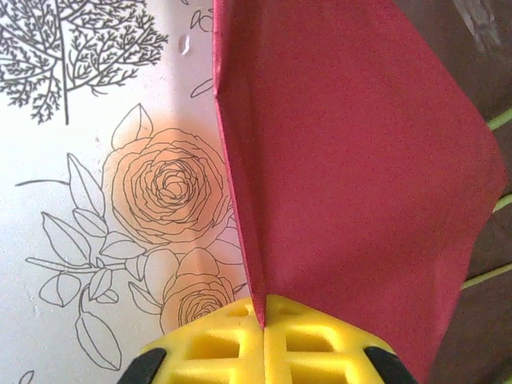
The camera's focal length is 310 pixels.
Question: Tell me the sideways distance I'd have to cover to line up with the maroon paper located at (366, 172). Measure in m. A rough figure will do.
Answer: right 0.04

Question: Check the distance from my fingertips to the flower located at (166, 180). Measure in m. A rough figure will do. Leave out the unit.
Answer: 0.05

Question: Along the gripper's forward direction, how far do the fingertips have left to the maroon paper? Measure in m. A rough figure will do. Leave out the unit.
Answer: 0.05

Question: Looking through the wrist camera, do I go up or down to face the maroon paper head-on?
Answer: up

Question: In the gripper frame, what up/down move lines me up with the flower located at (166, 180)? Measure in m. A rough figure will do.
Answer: up 0.03

